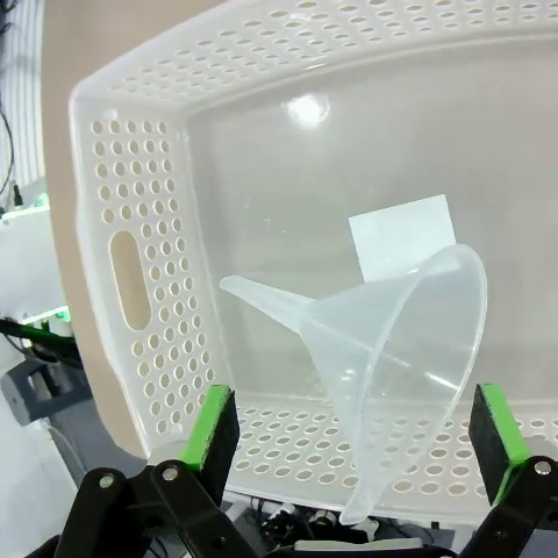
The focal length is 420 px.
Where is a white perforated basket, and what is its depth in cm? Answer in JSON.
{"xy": [106, 233], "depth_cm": 19.4}
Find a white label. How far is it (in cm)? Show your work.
Pixel: (401, 238)
Edges: (355, 251), (452, 226)
Apparent size = √((452 - 355)² + (251 - 226)²) = 100 px
Real size ≈ 5.1 cm
Depth = focal length × real size / apparent size = 420 × 5.1 / 100 = 21.4 cm
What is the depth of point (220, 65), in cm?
18.3
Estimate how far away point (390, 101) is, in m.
0.192
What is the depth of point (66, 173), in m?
0.290
